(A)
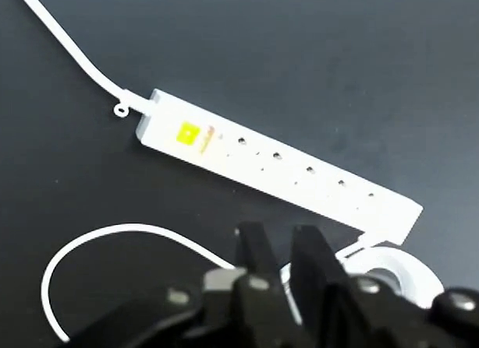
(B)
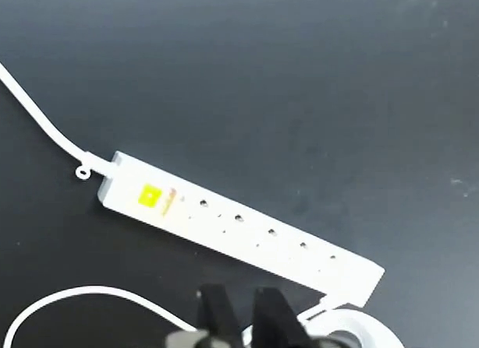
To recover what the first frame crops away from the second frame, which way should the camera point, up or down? up
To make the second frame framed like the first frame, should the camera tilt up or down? down
